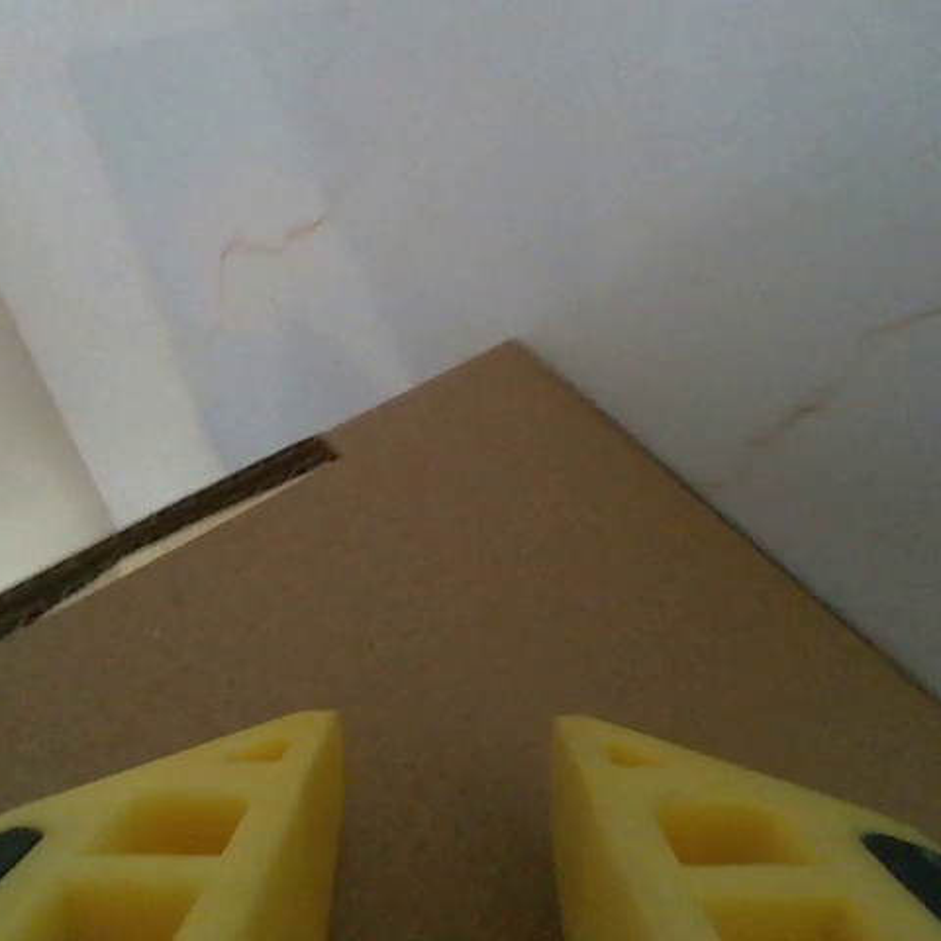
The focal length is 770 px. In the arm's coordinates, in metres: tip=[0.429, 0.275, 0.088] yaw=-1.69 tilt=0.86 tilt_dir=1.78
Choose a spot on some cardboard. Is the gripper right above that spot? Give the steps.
Cardboard: pixel (493, 569)
Where the gripper would land: (755, 485)
Error right in the image ~ -0.020 m
Error up in the image ~ -0.006 m
Image right, in the arm's axes = (cos(yaw), sin(yaw)) = (cos(-1.69), sin(-1.69)) = (-0.119, -0.993)
Image up, in the arm's axes = (-sin(yaw), cos(yaw)) = (0.993, -0.119)
Move = error right * image right + error up * image up = -0.020 * (-0.119, -0.993) + (-0.006) * (0.993, -0.119) = (-0.004, 0.021) m
New position = tip + move = (0.429, 0.275) + (-0.004, 0.021) = (0.425, 0.296) m
Length of the move = sqrt((-0.004)**2 + 0.021**2) = 0.021 m
Lined up (within 0.02 m)? 0.021 >= 0.02, so no
